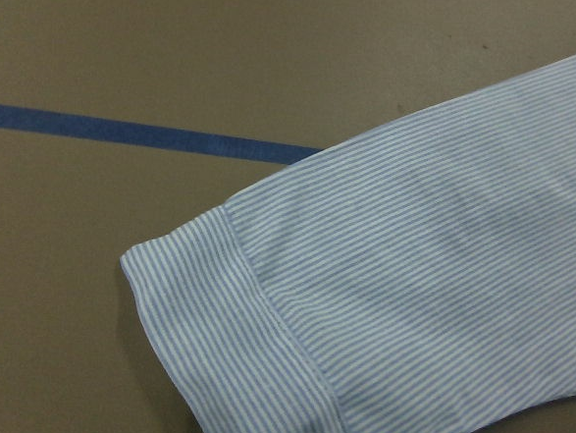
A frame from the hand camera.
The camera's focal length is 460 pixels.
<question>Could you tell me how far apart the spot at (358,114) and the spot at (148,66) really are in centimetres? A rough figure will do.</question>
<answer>approximately 10 centimeters</answer>
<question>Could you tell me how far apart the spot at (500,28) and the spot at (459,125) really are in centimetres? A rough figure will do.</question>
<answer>approximately 8 centimeters</answer>
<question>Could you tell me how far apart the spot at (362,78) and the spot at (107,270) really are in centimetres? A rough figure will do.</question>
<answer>approximately 14 centimeters</answer>
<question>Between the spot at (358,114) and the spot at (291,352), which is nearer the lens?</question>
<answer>the spot at (291,352)</answer>
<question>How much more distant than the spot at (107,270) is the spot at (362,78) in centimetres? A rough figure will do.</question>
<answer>approximately 6 centimeters</answer>
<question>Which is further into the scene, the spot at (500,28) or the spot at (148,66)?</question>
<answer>the spot at (500,28)</answer>
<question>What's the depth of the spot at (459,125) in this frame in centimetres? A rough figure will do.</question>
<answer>approximately 22 centimeters</answer>
